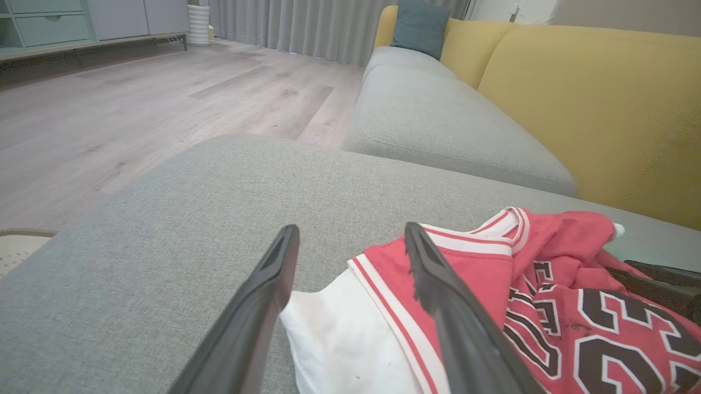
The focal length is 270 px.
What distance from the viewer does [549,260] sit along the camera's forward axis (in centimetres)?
23.0

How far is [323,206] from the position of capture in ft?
0.955

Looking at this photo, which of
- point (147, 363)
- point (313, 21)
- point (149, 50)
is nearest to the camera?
point (147, 363)

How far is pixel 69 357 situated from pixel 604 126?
3.142 feet

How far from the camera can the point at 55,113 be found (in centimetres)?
112.5

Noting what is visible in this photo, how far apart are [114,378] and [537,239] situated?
32.3cm

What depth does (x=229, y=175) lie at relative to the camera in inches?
12.64

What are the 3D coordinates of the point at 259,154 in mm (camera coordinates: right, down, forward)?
(-130, -79, 378)

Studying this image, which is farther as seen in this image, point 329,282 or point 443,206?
point 443,206

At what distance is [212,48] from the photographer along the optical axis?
2.719m

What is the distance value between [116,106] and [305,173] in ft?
4.906

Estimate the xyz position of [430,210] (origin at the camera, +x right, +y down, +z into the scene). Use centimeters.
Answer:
(9.3, 0.2, 31.2)

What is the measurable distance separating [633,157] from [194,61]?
2758 mm

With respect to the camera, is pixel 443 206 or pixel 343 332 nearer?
pixel 343 332

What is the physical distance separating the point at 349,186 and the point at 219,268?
177 mm

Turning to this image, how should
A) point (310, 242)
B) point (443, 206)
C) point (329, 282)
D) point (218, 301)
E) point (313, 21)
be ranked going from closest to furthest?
point (218, 301)
point (329, 282)
point (310, 242)
point (443, 206)
point (313, 21)

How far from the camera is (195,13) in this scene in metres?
2.506

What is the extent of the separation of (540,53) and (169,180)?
48.01 inches

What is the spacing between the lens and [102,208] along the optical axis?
0.263m

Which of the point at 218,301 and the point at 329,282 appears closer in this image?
the point at 218,301

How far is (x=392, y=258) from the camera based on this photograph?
0.739ft

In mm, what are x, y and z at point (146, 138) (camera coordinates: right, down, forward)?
(-848, -297, 1084)

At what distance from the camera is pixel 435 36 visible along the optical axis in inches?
91.06
